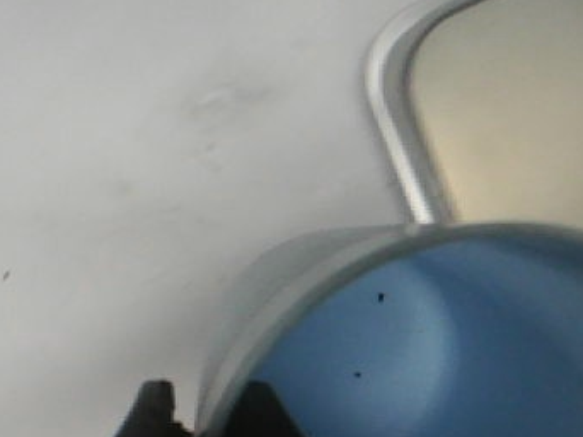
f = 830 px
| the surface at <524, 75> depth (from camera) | 24.0 centimetres |
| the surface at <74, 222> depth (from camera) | 27.7 centimetres |
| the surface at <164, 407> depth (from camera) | 11.4 centimetres |
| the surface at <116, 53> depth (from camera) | 28.0 centimetres |
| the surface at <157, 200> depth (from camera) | 27.8 centimetres |
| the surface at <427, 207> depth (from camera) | 25.4 centimetres |
